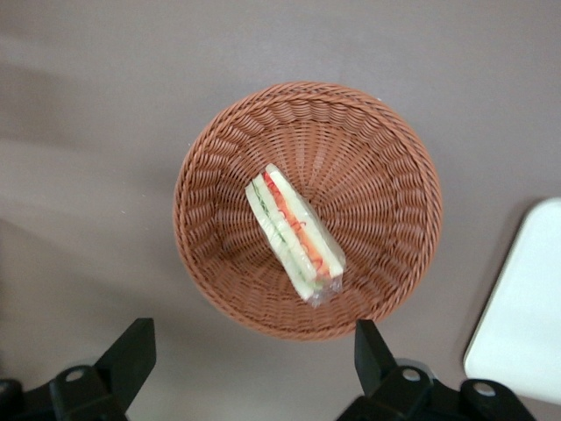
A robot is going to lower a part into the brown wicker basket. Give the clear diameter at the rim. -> 273 mm
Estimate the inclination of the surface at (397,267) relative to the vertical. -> 28 degrees
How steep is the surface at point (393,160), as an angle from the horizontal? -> 65 degrees
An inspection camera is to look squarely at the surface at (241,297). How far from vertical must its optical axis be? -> 59 degrees
